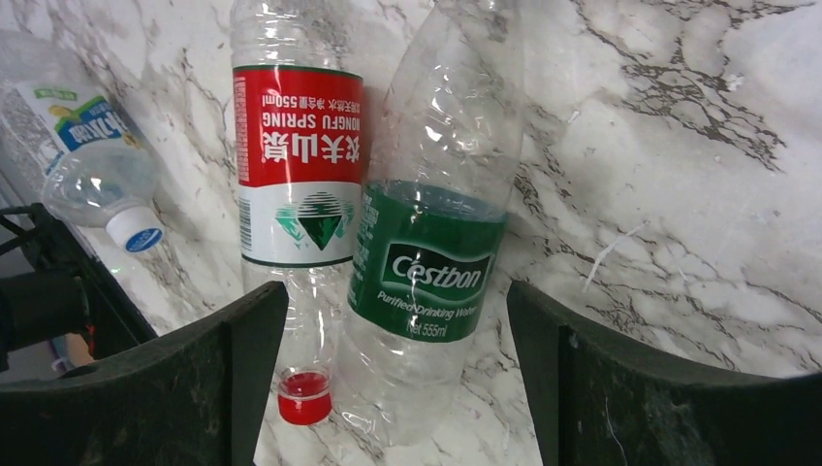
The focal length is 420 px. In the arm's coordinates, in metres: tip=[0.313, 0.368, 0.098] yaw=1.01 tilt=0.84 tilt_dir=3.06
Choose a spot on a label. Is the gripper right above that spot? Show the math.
Label: pixel (298, 102)
Spot straight below the gripper: (420, 274)
Gap right in the picture: about -0.060 m
Gap up in the picture: about 0.071 m
Picture right, in the arm's axes = (cos(yaw), sin(yaw)) = (cos(1.01), sin(1.01)) = (0.532, 0.847)
Picture up, in the arm's axes = (-sin(yaw), cos(yaw)) = (-0.847, 0.532)
Move = gap right * picture right + gap up * picture up = -0.060 * (0.532, 0.847) + 0.071 * (-0.847, 0.532) = (-0.092, -0.013) m
Goal = tip + move = (0.313, 0.368) + (-0.092, -0.013) = (0.221, 0.355) m
Length of the move = sqrt((-0.092)^2 + (-0.013)^2) = 0.093 m
Lined up (within 0.02 m)? 0.093 >= 0.02, so no
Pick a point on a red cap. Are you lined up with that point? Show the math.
Red cap: pixel (303, 397)
Spot straight below the gripper: (420, 274)
Gap right in the picture: about -0.083 m
Gap up in the picture: about -0.085 m
Picture right, in the arm's axes = (cos(yaw), sin(yaw)) = (cos(1.01), sin(1.01)) = (0.532, 0.847)
Picture up, in the arm's axes = (-sin(yaw), cos(yaw)) = (-0.847, 0.532)
Move = gap right * picture right + gap up * picture up = -0.083 * (0.532, 0.847) + (-0.085) * (-0.847, 0.532) = (0.028, -0.116) m
Goal = tip + move = (0.313, 0.368) + (0.028, -0.116) = (0.341, 0.252) m
Length of the move = sqrt(0.028^2 + (-0.116)^2) = 0.119 m
Lined up (within 0.02 m)? 0.119 >= 0.02, so no
